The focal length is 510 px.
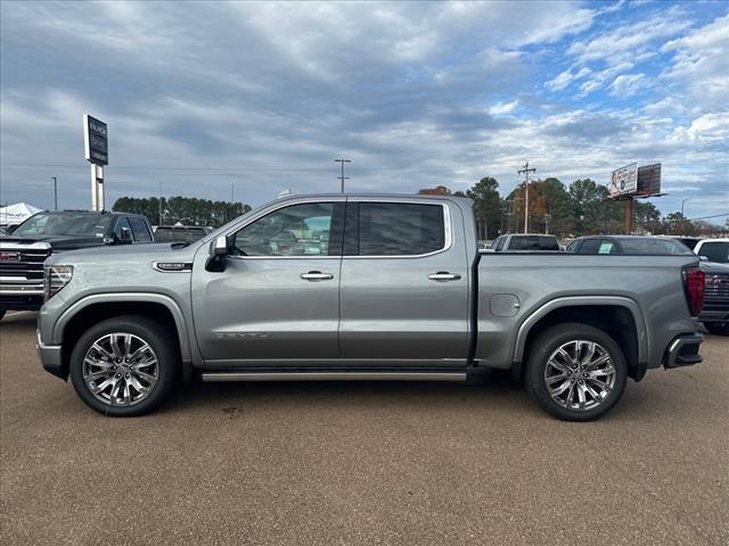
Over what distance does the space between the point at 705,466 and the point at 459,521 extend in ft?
6.48

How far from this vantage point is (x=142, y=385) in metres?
4.38

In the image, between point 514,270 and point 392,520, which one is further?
point 514,270

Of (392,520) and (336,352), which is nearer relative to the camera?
(392,520)

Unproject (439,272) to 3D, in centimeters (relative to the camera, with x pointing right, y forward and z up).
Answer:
(62, 427, 0)

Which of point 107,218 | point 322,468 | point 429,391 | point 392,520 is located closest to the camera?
point 392,520

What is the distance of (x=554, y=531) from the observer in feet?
9.11

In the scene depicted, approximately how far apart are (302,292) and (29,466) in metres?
2.24

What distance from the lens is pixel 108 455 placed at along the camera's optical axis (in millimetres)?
3658

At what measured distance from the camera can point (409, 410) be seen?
4594 millimetres

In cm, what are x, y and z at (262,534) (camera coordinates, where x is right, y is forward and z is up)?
(-55, 274, -140)

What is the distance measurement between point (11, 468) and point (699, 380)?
21.6 feet

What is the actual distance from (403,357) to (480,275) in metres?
0.95

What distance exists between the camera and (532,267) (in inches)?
169

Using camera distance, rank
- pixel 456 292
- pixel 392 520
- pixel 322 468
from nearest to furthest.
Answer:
pixel 392 520 → pixel 322 468 → pixel 456 292

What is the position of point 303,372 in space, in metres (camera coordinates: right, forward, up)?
(-0.52, 4.35, -0.85)

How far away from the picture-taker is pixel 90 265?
4301 millimetres

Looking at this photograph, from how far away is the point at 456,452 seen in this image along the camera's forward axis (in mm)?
3752

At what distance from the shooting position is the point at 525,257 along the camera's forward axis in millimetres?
4371

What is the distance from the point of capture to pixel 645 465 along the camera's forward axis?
3572 millimetres

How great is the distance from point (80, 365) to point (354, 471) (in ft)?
8.31

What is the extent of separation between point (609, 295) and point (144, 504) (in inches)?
148
